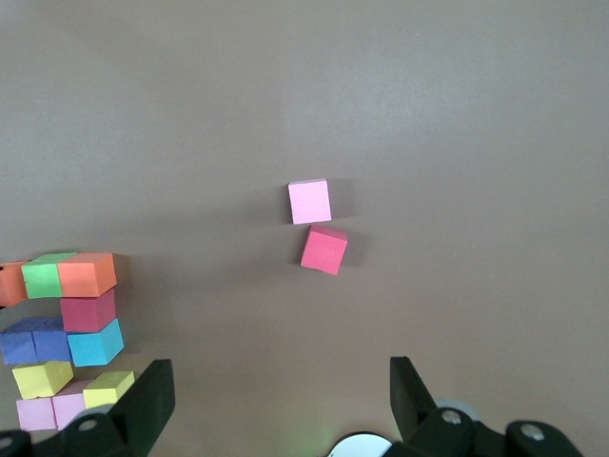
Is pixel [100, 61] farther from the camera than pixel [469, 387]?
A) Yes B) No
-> B)
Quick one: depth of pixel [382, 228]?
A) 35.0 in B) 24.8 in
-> B)
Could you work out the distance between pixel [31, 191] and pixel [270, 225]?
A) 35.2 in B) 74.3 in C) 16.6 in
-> C)
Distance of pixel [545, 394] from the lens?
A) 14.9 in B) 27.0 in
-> B)
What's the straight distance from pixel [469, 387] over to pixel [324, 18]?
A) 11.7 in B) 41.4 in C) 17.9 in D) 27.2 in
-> D)
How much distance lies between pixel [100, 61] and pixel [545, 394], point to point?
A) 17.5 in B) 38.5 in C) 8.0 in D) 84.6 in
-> B)
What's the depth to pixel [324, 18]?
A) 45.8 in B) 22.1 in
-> B)
